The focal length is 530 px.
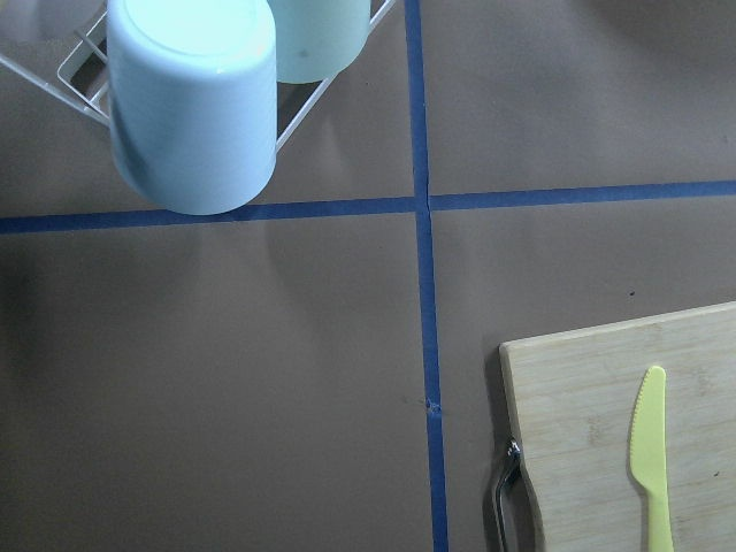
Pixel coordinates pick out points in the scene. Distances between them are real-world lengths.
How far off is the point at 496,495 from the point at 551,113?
25.2 cm

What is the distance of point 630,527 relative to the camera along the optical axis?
34.4 centimetres

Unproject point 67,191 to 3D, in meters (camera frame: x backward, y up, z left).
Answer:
(-0.335, 0.055, 0.189)

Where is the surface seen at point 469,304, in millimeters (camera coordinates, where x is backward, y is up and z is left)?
(-349, -16, -66)

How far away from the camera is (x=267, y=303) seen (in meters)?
0.343

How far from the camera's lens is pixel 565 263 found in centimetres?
35.1

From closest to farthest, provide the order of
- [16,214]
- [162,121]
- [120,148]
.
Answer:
1. [162,121]
2. [120,148]
3. [16,214]

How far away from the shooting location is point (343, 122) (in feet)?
1.127

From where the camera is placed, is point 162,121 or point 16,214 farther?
point 16,214

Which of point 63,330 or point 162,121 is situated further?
point 63,330

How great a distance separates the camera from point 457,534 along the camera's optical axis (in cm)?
35.1

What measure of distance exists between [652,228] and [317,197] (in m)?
0.221

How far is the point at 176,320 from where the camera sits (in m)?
0.340

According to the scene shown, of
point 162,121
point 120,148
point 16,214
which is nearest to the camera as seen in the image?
point 162,121

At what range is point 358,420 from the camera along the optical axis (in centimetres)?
34.7

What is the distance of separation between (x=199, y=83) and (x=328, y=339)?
19.4 cm

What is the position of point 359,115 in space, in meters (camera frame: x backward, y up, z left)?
(-0.344, 0.105, 0.006)

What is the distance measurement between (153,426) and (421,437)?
171 millimetres

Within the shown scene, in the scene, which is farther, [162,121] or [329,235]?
[329,235]

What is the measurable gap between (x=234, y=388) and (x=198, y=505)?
3.09 inches

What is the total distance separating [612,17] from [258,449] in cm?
36.3

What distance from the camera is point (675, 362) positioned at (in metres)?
0.343

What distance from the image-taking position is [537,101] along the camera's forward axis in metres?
0.349
